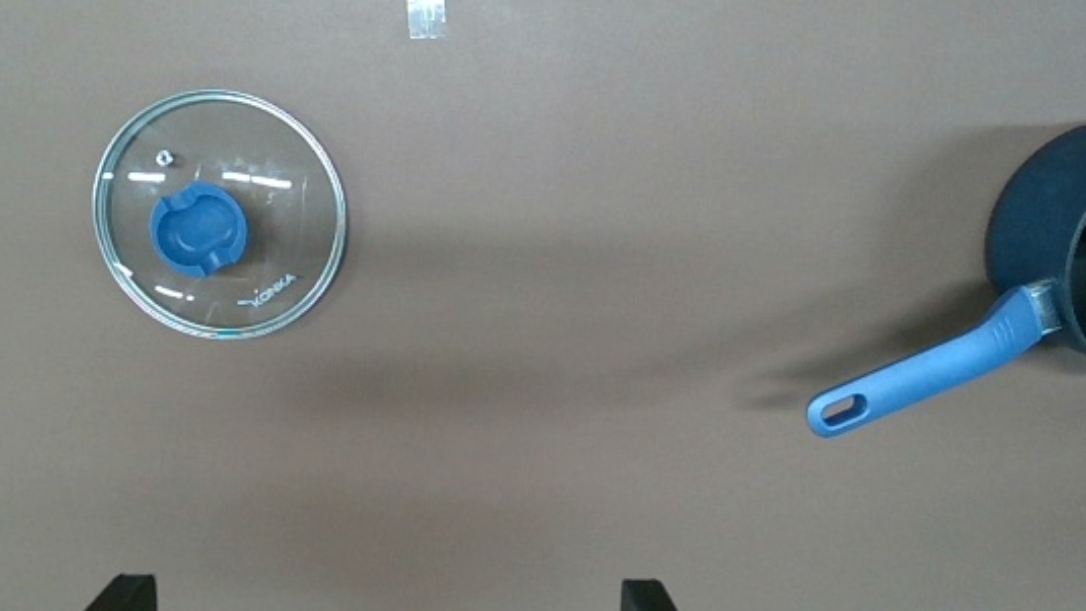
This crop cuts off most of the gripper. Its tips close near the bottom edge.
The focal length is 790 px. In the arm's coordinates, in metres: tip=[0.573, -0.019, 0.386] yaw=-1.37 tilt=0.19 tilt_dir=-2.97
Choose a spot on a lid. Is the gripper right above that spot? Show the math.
Lid: pixel (218, 191)
Spot straight below the gripper: (430, 228)
Gap right in the image ≈ -0.131 m
Gap up in the image ≈ 0.035 m
Image right, in the arm's axes = (cos(yaw), sin(yaw)) = (cos(-1.37), sin(-1.37)) = (0.199, -0.980)
Image up, in the arm's axes = (-sin(yaw), cos(yaw)) = (0.980, 0.199)
Move = gap right × image right + gap up × image up = -0.131 × (0.199, -0.980) + 0.035 × (0.980, 0.199) = (0.008, 0.135) m
Goal = tip + move = (0.573, -0.019) + (0.008, 0.135) = (0.581, 0.116) m
Distance to move = √(0.008² + 0.135²) = 0.135 m
Lined up (within 0.02 m)? 0.135 ≥ 0.02, so no
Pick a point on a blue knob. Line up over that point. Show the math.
Blue knob: pixel (199, 226)
Spot straight below the gripper: (430, 228)
Gap right in the image ≈ -0.145 m
Gap up in the image ≈ 0.013 m
Image right, in the arm's axes = (cos(yaw), sin(yaw)) = (cos(-1.37), sin(-1.37)) = (0.199, -0.980)
Image up, in the arm's axes = (-sin(yaw), cos(yaw)) = (0.980, 0.199)
Move = gap right × image right + gap up × image up = -0.145 × (0.199, -0.980) + 0.013 × (0.980, 0.199) = (-0.016, 0.145) m
Goal = tip + move = (0.573, -0.019) + (-0.016, 0.145) = (0.557, 0.126) m
Distance to move = √((-0.016)² + 0.145²) = 0.146 m
Lined up to begin with (within 0.02 m)? 0.146 ≥ 0.02, so no
